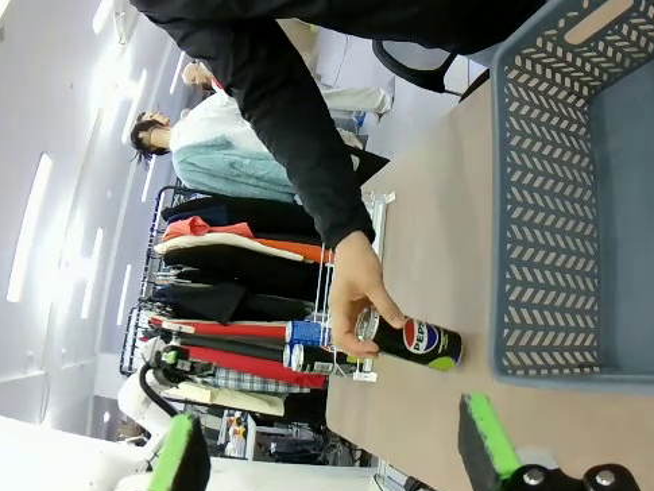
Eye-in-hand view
Which is at less depth: the spot at pixel (615, 484) or the spot at pixel (588, 251)?
The spot at pixel (615, 484)

How far is the spot at pixel (615, 484) to the spot at pixel (263, 60)?
Roughly 64.7 cm

please estimate depth for the spot at pixel (641, 254)
Roughly 40.8 cm

From the camera, how far is the spot at pixel (506, 474)?
Roughly 10.6 cm

Verify: the spot at pixel (647, 347) has smaller depth from the camera than the spot at pixel (263, 60). (Y/N)
Y

Judge whether the spot at pixel (575, 328) lies more than 20 cm away from the camera. (Y/N)
Y

